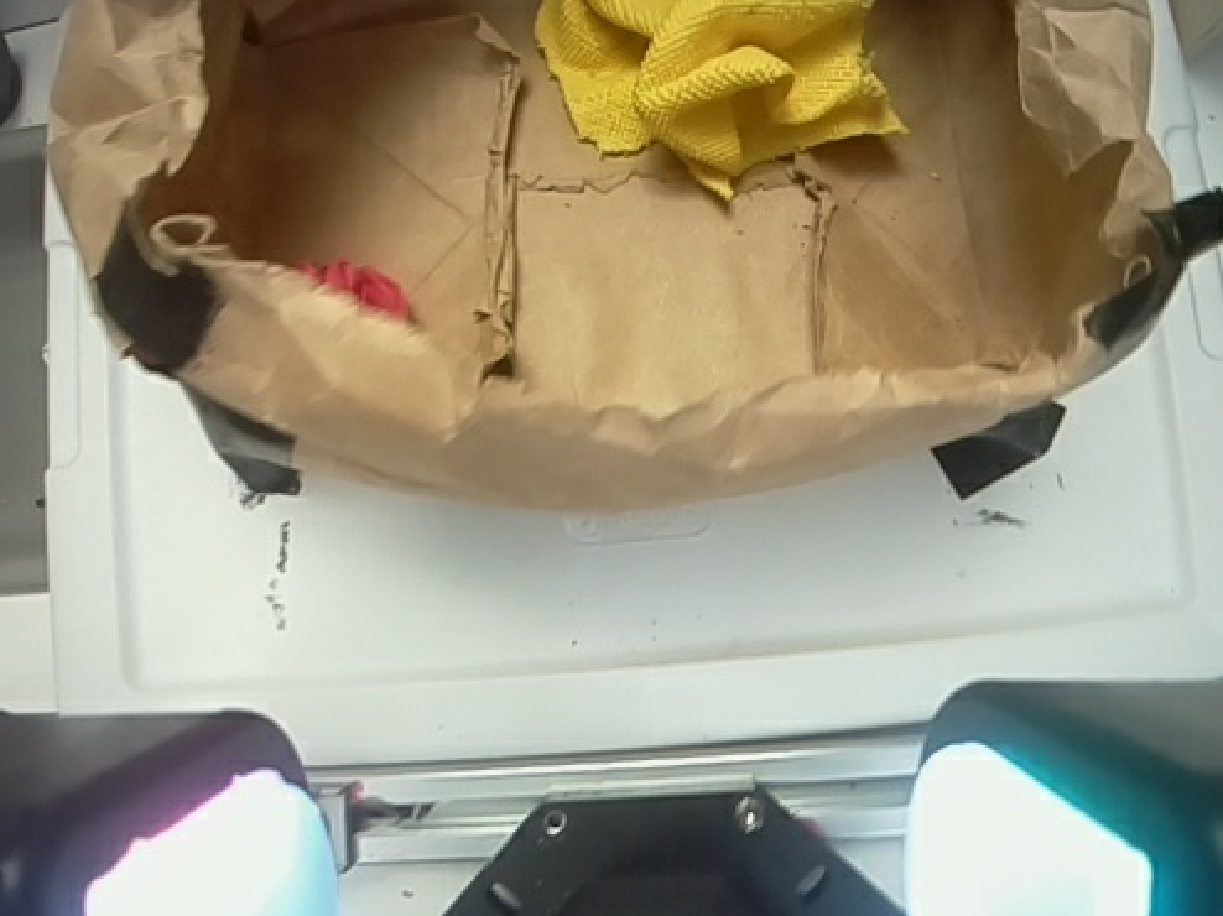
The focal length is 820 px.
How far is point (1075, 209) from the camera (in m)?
0.189
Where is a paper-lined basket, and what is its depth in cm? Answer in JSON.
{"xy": [649, 451], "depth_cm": 14.3}
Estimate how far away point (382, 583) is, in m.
0.274
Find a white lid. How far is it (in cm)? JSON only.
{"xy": [649, 615], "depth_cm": 26.8}
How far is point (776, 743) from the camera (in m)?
0.263
